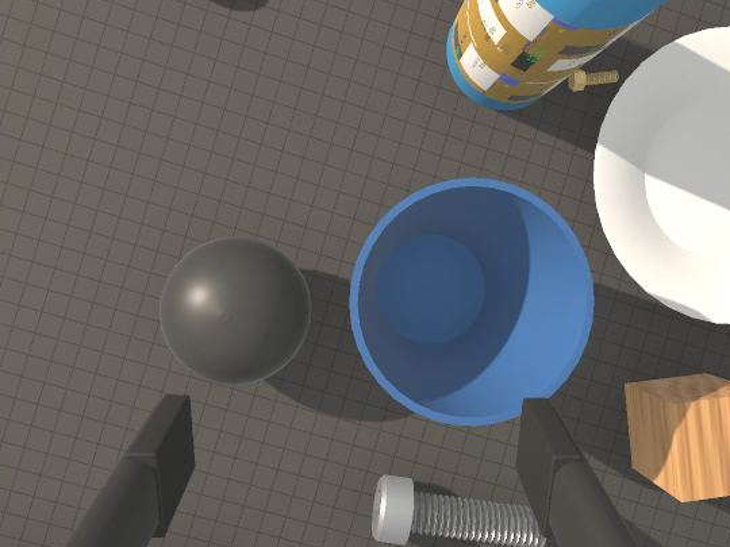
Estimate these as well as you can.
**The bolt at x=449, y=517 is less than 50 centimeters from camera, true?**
yes

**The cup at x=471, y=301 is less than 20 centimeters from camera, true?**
no

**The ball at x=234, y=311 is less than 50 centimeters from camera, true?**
yes

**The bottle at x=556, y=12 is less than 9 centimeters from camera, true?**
no

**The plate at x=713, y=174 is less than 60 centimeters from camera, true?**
yes

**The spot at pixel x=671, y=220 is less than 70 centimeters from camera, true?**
yes

